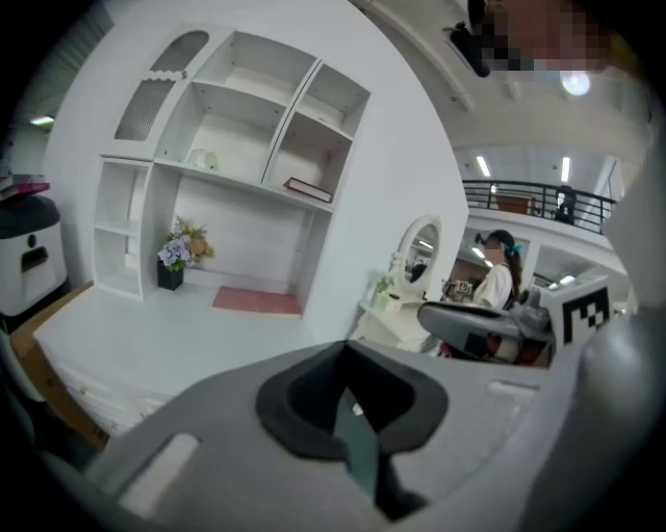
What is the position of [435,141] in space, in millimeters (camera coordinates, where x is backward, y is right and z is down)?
(-1057, 857, -1106)

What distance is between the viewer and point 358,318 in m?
1.198

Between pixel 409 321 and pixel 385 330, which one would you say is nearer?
pixel 385 330

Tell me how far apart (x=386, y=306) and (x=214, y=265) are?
42.35 inches

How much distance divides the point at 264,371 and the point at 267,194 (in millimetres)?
713

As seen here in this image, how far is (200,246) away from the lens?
57.6 cm

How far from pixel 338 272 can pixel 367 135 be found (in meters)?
0.889

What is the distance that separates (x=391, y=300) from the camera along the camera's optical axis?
1.069m

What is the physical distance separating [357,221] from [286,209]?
42.7 centimetres

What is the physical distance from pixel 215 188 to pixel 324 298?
858 mm

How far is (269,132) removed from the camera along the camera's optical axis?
0.585 metres

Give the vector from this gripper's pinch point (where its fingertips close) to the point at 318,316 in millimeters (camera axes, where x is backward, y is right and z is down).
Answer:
(-914, -146, 294)

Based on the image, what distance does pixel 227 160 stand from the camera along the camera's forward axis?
0.554m

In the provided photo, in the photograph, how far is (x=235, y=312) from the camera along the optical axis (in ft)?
1.864

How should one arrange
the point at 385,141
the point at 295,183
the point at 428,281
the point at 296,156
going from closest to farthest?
the point at 295,183 < the point at 296,156 < the point at 385,141 < the point at 428,281

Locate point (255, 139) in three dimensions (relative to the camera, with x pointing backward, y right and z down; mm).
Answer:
(-574, -397, -596)

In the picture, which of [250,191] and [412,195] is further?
[412,195]

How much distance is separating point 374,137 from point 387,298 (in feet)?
3.512

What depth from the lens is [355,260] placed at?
1.027 m

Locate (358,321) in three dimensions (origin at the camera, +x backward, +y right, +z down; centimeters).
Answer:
(-111.9, 14.1, 41.9)

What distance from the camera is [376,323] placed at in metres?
0.980

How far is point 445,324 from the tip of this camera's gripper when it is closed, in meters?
0.084

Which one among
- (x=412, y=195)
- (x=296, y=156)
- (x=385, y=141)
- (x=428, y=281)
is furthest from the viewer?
(x=428, y=281)

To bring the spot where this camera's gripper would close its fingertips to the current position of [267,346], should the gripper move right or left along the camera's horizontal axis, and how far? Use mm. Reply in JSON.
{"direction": "left", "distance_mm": 256}

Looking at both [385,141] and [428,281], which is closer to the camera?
[385,141]

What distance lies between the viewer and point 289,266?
2.786ft

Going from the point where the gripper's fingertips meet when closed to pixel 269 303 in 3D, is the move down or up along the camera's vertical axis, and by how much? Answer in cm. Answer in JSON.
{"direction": "down", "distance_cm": 13.3}
